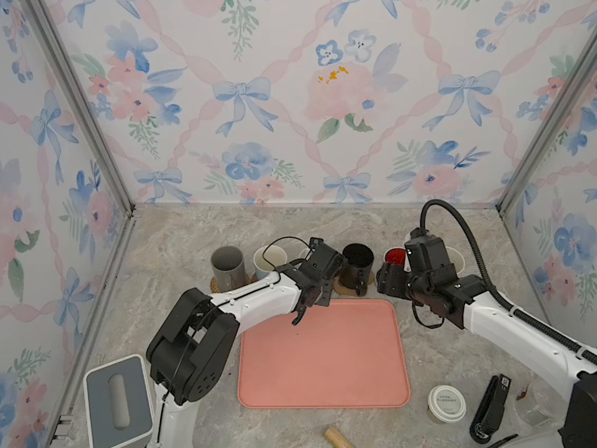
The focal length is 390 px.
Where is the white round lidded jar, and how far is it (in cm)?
(447, 403), 79.2 cm
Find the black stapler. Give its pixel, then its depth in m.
(487, 420), 0.795 m
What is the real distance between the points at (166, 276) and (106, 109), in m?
0.46
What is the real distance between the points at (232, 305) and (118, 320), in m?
0.57
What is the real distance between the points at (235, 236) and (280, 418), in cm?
52.5
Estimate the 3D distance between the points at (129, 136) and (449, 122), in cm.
86.1
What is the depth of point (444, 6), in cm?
83.6
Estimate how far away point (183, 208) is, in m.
1.23
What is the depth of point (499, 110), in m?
1.02
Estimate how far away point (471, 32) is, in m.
0.87
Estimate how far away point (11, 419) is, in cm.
76.3
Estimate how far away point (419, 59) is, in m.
0.92
